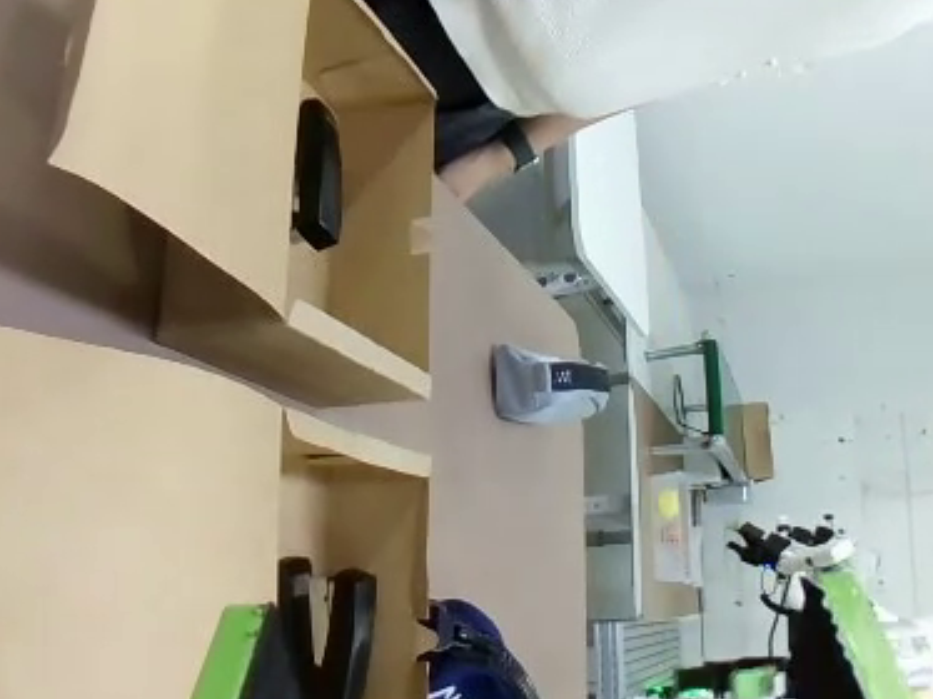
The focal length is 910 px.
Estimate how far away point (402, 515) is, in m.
0.608
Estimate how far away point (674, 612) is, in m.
2.272
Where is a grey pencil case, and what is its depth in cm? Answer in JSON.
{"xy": [552, 385], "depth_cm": 99.6}
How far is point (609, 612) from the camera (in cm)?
214.2
